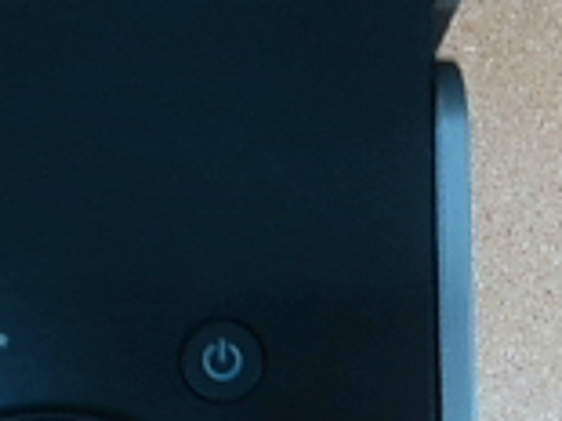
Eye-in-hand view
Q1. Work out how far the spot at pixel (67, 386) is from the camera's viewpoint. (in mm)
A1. 155

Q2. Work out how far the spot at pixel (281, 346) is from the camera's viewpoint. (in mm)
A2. 158

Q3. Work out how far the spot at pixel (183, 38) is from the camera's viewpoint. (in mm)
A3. 171

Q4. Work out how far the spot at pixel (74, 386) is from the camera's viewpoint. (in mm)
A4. 155

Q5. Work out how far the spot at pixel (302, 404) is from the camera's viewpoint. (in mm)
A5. 156

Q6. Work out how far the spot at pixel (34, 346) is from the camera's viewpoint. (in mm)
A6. 156

